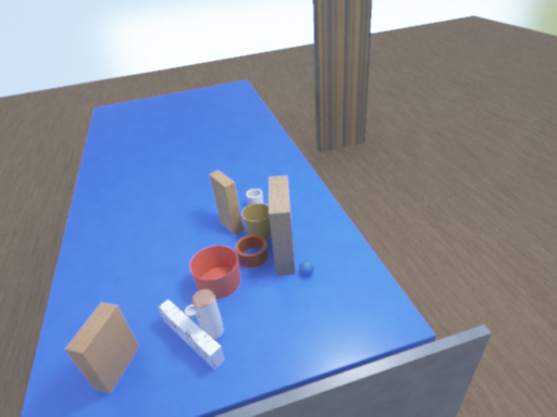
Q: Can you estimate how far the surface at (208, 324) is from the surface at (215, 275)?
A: approximately 22.5 cm
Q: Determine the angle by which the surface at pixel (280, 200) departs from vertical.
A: approximately 90°
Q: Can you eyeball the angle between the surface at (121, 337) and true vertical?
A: approximately 0°
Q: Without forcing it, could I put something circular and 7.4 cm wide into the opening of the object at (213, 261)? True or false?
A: true
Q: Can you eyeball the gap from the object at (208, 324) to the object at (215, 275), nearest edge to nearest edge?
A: approximately 7.0 cm
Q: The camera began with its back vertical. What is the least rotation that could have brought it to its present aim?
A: approximately 37°
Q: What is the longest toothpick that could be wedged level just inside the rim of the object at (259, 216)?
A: approximately 8.7 cm
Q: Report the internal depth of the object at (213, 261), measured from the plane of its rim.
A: approximately 8.2 cm
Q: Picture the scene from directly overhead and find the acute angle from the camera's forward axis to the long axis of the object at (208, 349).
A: approximately 43°
